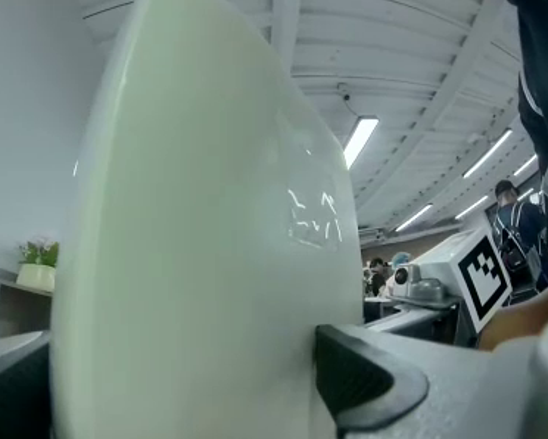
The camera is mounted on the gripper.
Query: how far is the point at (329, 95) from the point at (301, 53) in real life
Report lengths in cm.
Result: Approximately 54.8 cm.
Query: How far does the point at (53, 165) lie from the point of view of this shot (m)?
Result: Approximately 0.596 m.
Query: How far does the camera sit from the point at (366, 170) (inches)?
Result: Approximately 135.9 in.
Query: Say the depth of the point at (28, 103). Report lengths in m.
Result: Approximately 0.439 m.
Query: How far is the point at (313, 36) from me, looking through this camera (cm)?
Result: Approximately 152.6 cm.
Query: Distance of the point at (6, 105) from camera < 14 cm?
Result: No.
